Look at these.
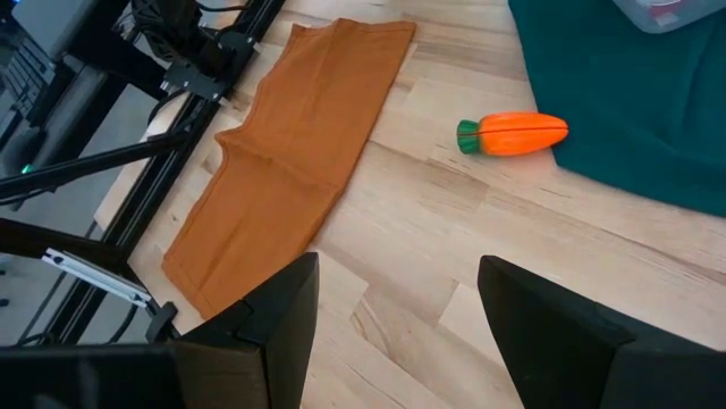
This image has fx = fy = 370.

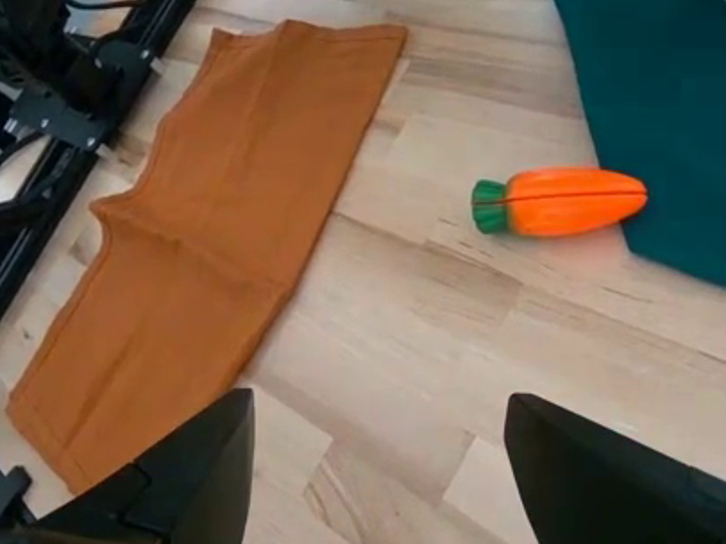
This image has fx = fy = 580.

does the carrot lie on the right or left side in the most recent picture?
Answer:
right
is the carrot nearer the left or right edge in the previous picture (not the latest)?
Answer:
right
